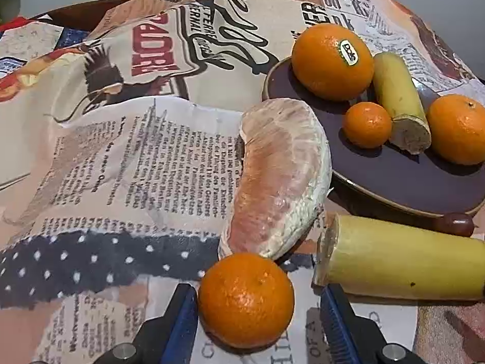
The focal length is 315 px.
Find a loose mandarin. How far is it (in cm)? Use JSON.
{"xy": [246, 301], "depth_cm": 10.4}
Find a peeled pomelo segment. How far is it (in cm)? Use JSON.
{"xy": [280, 184], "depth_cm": 14.4}
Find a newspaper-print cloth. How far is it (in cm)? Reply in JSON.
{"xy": [96, 169], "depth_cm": 15.3}
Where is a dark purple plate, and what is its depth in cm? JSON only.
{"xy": [403, 184], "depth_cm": 19.2}
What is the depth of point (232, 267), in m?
0.112
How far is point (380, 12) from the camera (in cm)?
46.1
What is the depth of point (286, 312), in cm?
10.9
